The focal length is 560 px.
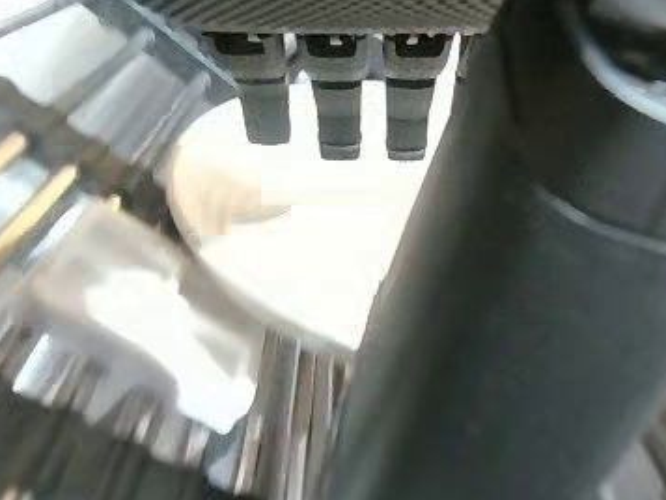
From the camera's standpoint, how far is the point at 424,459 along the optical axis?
68 mm

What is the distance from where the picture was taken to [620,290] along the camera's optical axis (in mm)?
48

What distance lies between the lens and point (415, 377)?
0.064m

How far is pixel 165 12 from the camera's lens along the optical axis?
0.241 feet

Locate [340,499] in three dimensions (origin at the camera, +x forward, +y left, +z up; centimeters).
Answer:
(8.4, -0.1, -3.5)

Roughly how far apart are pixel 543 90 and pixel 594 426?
0.035 meters

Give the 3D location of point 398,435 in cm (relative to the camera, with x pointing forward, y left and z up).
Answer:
(6.9, -0.8, -2.2)

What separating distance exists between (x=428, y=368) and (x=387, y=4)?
0.043m

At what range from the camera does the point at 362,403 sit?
0.249 ft

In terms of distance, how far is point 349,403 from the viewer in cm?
8.2

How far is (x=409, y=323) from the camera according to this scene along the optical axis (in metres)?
0.064

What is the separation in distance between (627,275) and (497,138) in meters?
0.017

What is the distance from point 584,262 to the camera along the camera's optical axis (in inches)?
1.88

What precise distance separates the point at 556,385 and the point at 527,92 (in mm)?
29

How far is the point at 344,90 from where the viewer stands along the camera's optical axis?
0.144 meters

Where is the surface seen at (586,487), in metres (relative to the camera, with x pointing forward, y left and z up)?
(0.064, -0.029, -0.027)

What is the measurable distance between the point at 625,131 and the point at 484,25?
37mm

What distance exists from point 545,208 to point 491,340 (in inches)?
0.61
